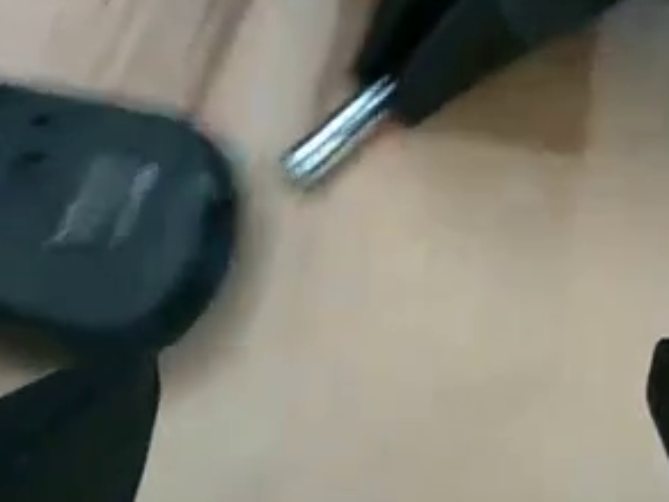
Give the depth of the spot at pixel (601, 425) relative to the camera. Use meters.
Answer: 0.162m
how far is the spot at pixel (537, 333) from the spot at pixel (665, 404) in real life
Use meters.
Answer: 0.068m
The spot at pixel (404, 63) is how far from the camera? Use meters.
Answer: 0.197m
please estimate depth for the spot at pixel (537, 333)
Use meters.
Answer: 0.172m
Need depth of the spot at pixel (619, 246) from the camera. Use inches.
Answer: 7.1in
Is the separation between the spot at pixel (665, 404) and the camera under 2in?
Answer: No
